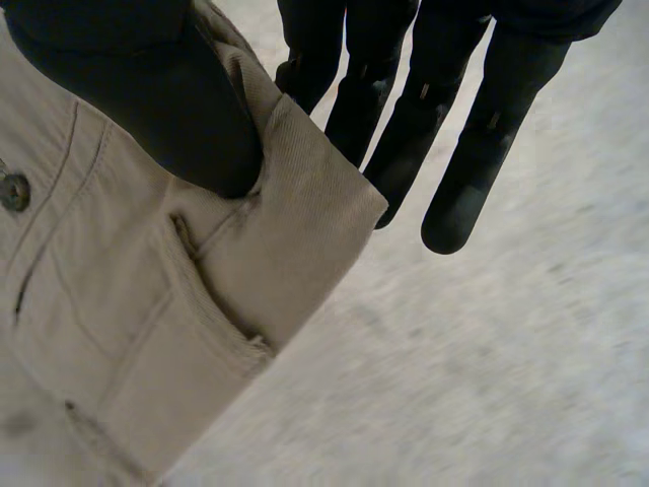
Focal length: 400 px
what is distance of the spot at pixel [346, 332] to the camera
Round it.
23 in.
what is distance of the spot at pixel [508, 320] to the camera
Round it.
24 in.
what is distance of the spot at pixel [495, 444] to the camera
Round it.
23 in.
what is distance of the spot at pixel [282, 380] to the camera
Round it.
22 in.
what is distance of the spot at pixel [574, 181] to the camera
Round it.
25 in.
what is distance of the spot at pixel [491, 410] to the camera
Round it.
23 in.
